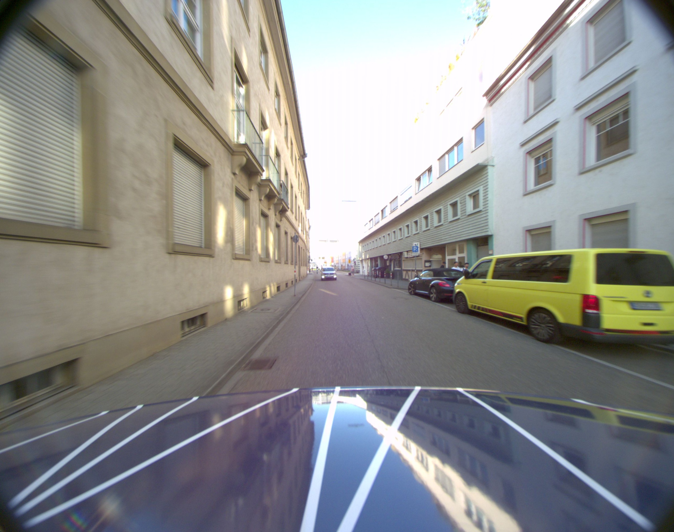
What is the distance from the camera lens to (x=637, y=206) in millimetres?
5959

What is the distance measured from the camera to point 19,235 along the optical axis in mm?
2429

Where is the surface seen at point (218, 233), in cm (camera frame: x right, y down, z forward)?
(-314, -90, 618)

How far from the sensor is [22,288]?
7.58 feet

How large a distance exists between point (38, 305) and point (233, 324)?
14.4 feet

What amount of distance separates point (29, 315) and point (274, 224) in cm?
1050

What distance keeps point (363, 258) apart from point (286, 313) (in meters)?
36.0

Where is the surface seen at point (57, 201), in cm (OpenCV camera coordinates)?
(-329, -78, 277)

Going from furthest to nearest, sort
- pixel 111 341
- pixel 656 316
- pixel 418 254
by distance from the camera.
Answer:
pixel 418 254, pixel 656 316, pixel 111 341

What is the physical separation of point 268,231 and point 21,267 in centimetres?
918

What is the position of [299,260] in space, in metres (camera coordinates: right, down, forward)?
(-4.32, -0.96, 26.70)

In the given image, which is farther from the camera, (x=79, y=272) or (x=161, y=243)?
(x=161, y=243)

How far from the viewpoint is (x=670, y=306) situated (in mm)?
3873

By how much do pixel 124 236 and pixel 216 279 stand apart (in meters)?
2.74

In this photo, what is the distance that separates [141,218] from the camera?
12.3ft

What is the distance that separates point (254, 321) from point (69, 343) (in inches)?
173

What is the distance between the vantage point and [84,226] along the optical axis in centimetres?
288

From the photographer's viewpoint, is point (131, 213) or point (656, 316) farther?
point (656, 316)

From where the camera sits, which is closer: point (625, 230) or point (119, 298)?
point (119, 298)

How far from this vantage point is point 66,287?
269cm

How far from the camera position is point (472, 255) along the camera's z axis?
12980 millimetres

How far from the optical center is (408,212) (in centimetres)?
2098

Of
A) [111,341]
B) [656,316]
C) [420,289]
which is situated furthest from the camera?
[420,289]
